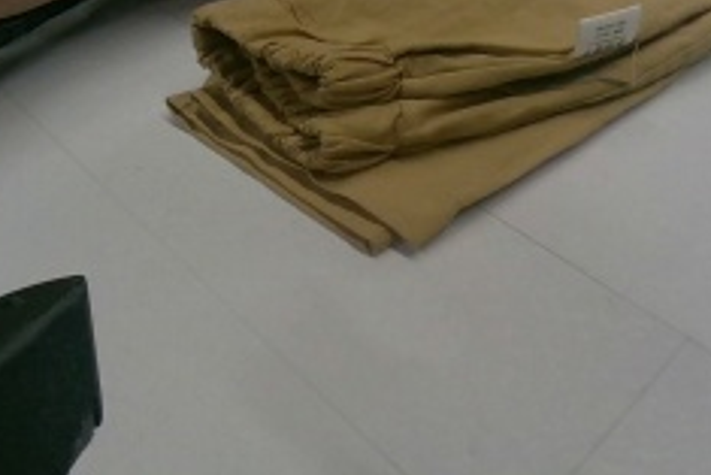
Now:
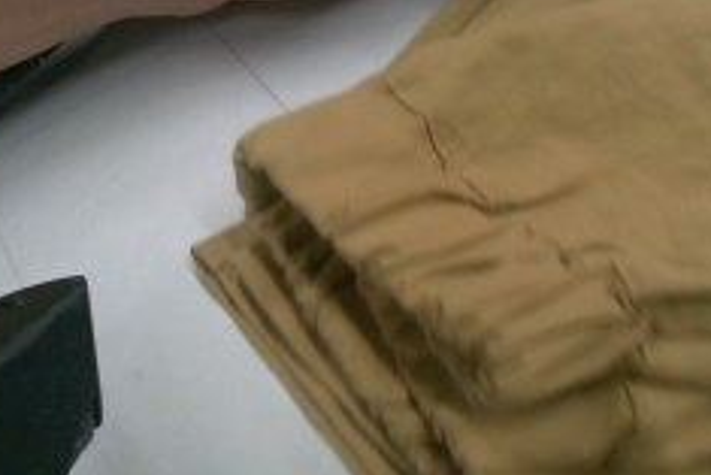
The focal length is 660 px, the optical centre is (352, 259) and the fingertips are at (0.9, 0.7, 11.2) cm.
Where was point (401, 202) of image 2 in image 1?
[280, 31]
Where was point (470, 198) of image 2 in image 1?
[316, 33]
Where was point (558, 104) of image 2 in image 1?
[364, 2]
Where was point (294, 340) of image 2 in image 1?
[230, 127]
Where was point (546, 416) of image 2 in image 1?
[358, 110]
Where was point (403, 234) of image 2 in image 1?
[281, 41]
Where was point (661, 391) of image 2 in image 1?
[413, 100]
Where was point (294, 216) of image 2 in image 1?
[226, 55]
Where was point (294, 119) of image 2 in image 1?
[222, 3]
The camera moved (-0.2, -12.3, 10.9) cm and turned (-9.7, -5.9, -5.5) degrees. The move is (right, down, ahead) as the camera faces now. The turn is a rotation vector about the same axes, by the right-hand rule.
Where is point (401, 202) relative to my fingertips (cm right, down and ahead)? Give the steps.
In image 1: (280, 31)
Lens distortion: small
Without the rotation = (280, 31) rotated by (9.7, 5.9, 5.5) degrees = (375, -105)
Shift in y = -105 - 202 = -307 px
Pixels from centre = -105 - 259 = -364 px
Depth = (focal length * move down - pixels from centre * move ahead) / shift = (660 * (-12.3) - (-364) * 10.9) / (-307) = (-8118 - (-3967.6)) / (-307) = -4150.4 / (-307) = 13.5 cm
Right of the camera = (x - centre x) * depth / focal length = (401 - 352) * 13.5 / 660 = 1.0 cm
Down from the camera = (y - centre y) * depth / focal length = (202 - 259) * 13.5 / 660 = -1.2 cm
From the fingertips = (right, down, depth) - fingertips = (1.0, -1.2, 13.5) - (0.9, 0.7, 11.2) = (0.1, -1.9, 2.3) cm
Would the fingertips close on that exact spot? no
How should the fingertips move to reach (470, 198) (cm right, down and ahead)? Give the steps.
In image 1: (316, 33)
Lens distortion: small
Without the rotation = (316, 33) rotated by (9.7, 5.9, 5.5) degrees = (413, -101)
Shift in y = -101 - 198 = -299 px
Pixels from centre = -101 - 259 = -360 px
Depth = (focal length * move down - pixels from centre * move ahead) / shift = (660 * (-12.3) - (-360) * 10.9) / (-299) = (-8118 - (-3924)) / (-299) = -4194 / (-299) = 14.0 cm
Right of the camera = (x - centre x) * depth / focal length = (470 - 352) * 14.0 / 660 = 2.5 cm
Down from the camera = (y - centre y) * depth / focal length = (198 - 259) * 14.0 / 660 = -1.3 cm
From the fingertips = (right, down, depth) - fingertips = (2.5, -1.3, 14.0) - (0.9, 0.7, 11.2) = (1.6, -2.0, 2.8) cm
Would the fingertips close on that exact spot? no
